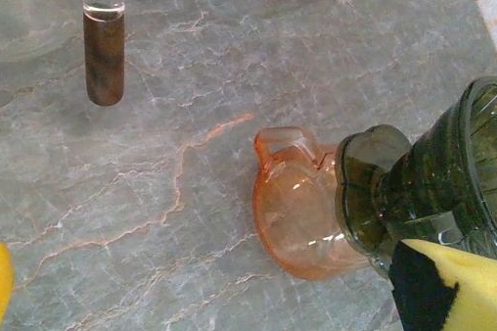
If the robot picked up the brown handle at (104, 59), it would carry it to the dripper at (448, 175) by moving it to the right in the frame.
Vertical direction in the photo, the dripper at (448, 175) to the brown handle at (104, 59): up.
